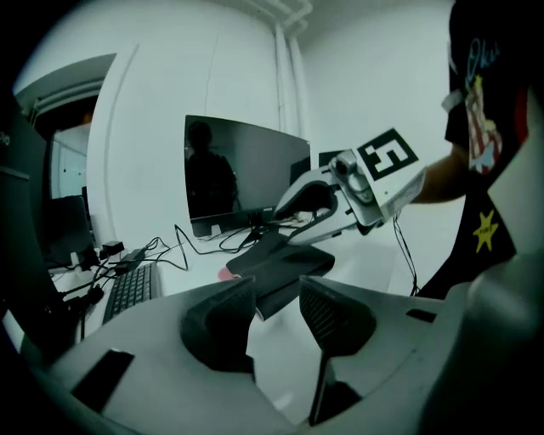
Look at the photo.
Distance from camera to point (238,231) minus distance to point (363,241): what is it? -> 12.5cm.
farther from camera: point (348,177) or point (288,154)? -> Point (288,154).
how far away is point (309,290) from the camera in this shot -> 8.3cm.
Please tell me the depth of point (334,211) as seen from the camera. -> 15.4cm.
